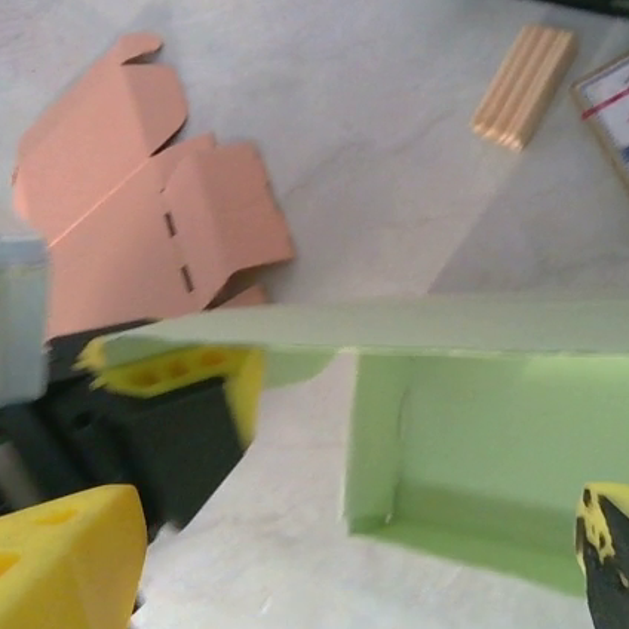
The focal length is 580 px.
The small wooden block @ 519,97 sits 30 cm from the camera.
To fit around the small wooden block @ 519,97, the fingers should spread 3 cm.
